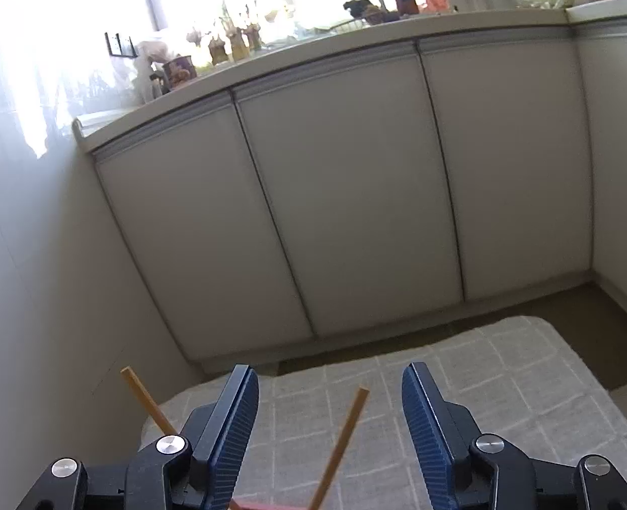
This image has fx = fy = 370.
Work out how far the spot at (174, 175) is from the camera's viewpoint. I need it in cm. Roughly is fine. Return JSON.
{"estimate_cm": 79}
distance camera the spot at (204, 288)
I need it in cm. Roughly is fine. Return JSON.
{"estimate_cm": 90}
What's the depth of the spot at (480, 397) in this frame? I need it in cm. Roughly is fine. Return JSON.
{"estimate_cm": 36}
What's the distance from my viewpoint to the spot at (354, 345)? I need it in cm. Roughly is fine. Return JSON.
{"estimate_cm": 96}
